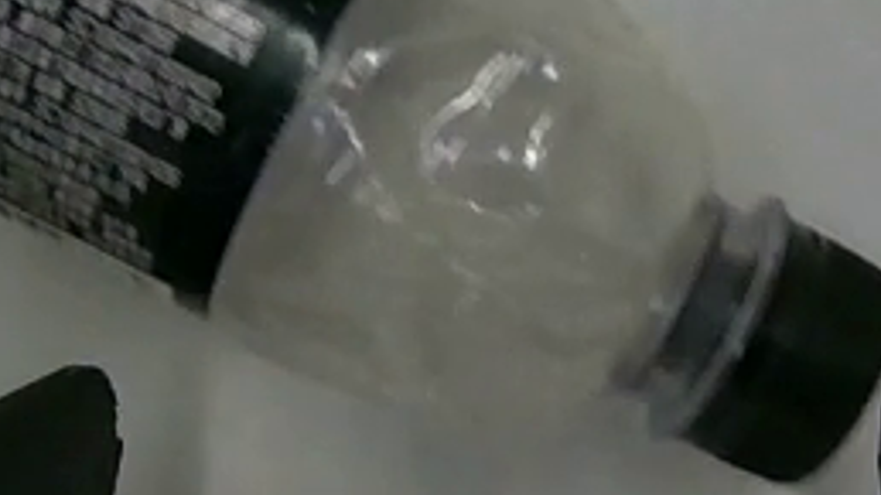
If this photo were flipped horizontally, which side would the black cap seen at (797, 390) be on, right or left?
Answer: Left.
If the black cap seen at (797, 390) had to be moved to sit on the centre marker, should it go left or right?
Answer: Left.
